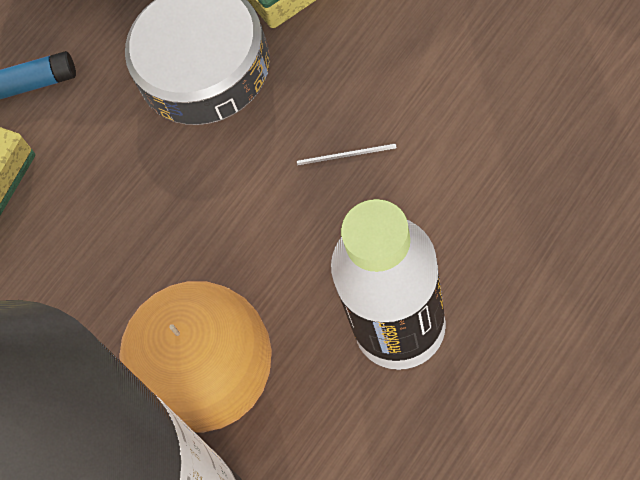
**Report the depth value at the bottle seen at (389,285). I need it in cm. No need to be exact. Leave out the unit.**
50

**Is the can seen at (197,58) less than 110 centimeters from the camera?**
yes

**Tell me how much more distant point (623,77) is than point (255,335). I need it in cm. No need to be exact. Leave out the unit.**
9

